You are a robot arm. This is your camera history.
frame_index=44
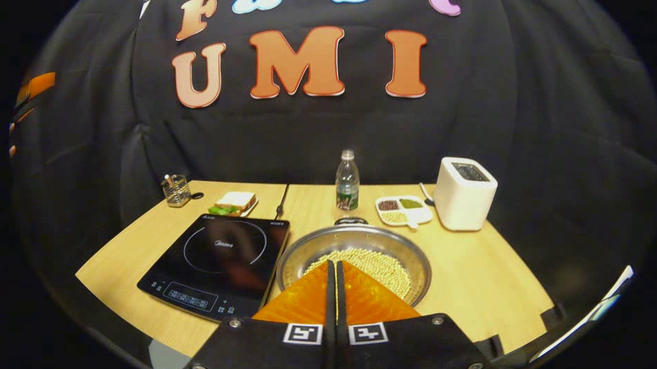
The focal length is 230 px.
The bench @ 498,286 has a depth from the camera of 12 inches.
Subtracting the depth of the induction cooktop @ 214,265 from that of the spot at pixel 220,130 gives 19 inches.
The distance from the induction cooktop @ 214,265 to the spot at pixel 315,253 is 8 inches.
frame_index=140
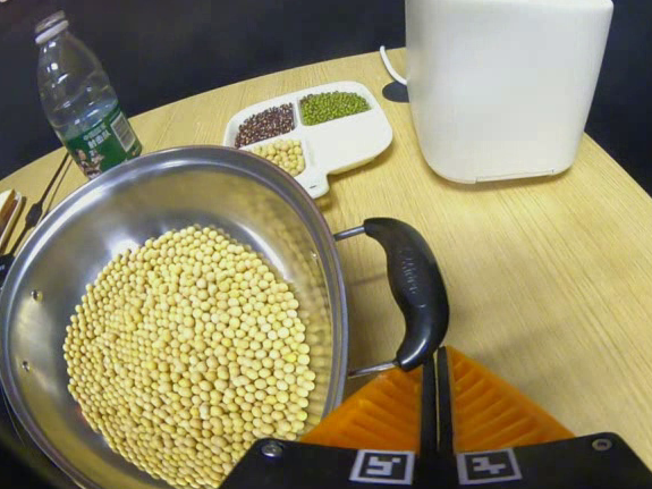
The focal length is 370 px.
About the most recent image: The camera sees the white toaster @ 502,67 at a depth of 6 inches.
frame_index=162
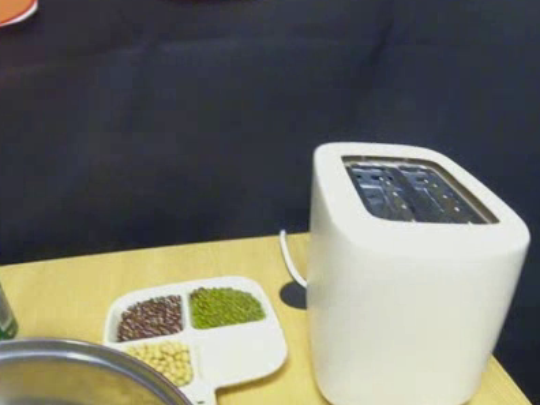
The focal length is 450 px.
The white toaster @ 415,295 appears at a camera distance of 9 inches.
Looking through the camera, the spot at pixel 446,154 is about 25 inches away.
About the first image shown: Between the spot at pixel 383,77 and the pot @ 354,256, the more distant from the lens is the spot at pixel 383,77.
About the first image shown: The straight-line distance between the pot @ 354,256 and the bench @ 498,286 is 13 inches.
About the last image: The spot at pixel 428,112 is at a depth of 24 inches.
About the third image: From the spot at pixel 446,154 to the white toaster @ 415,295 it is 19 inches.
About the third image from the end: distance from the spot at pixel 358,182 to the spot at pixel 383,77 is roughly 19 inches
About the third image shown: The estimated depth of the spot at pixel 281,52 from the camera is 22 inches.
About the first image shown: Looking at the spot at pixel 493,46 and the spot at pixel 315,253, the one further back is the spot at pixel 493,46.
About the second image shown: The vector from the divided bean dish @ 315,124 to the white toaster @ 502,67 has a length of 8 inches.
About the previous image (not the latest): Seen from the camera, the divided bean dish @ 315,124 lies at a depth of 13 inches.
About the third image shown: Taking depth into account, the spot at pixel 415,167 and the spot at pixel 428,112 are 12 inches apart.
